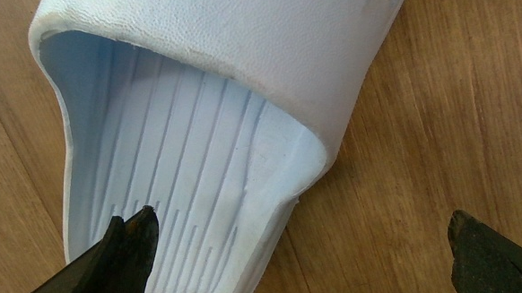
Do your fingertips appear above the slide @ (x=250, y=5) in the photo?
No.
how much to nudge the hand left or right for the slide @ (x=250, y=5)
Roughly 1.2 centimetres left.
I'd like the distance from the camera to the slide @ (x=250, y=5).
About 7.1 centimetres from the camera.
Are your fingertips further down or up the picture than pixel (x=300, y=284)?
The fingertips are further up in the picture.
